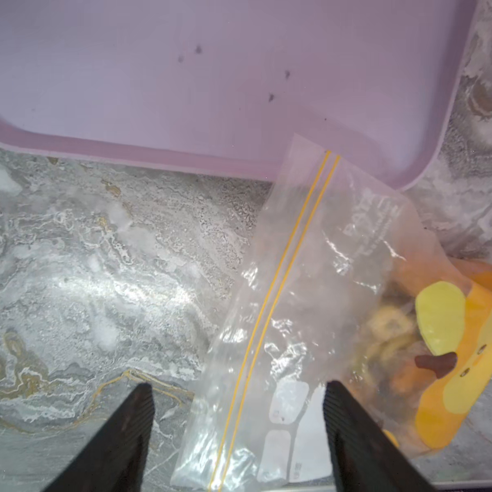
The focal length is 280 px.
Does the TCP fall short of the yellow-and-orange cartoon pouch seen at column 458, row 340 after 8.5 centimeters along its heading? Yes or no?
No
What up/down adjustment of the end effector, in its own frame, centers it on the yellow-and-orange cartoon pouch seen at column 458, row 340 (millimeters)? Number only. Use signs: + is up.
-33
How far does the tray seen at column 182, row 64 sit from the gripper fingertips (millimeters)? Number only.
152
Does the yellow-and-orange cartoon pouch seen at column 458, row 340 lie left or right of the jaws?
right
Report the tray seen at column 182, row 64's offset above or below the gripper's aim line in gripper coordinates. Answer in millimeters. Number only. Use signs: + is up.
101
